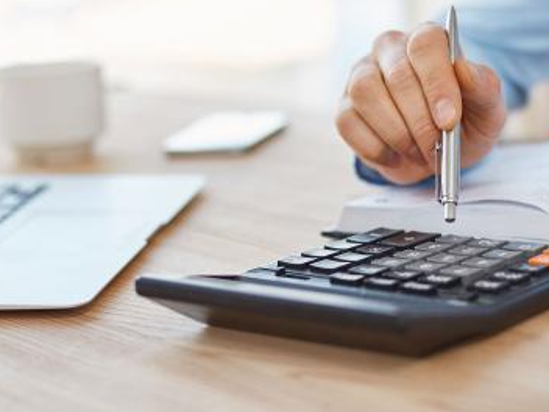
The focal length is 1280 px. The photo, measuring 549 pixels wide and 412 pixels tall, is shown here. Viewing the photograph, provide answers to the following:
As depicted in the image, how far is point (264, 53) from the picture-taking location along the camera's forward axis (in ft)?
10.5

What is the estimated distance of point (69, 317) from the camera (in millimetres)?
819

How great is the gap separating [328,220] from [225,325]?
0.95ft

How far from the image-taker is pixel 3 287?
0.86m

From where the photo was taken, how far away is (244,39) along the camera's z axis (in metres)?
3.18

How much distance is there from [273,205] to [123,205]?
128 millimetres

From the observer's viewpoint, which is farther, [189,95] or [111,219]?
[189,95]

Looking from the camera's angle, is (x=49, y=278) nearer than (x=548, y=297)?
No

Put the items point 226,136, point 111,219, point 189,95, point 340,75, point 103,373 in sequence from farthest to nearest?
point 340,75, point 189,95, point 226,136, point 111,219, point 103,373

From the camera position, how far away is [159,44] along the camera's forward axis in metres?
3.14

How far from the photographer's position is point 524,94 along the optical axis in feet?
4.61

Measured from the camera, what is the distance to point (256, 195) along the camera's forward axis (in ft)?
3.74

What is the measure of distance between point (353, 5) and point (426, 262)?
2.52 meters

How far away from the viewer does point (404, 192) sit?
1017mm

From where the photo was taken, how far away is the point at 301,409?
2.06 ft

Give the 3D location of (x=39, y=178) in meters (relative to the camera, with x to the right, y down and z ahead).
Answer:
(-0.23, -0.03, 1.25)

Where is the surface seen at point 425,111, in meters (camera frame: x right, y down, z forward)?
(0.11, -0.07, 0.95)

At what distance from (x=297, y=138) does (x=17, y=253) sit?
1.71 ft

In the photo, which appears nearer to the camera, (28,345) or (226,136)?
(28,345)

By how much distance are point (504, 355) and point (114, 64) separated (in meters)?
2.53

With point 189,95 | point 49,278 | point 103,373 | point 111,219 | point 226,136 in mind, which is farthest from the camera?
point 189,95

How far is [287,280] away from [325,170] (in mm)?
490

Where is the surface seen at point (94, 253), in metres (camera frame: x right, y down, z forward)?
(-0.13, 0.03, 0.94)
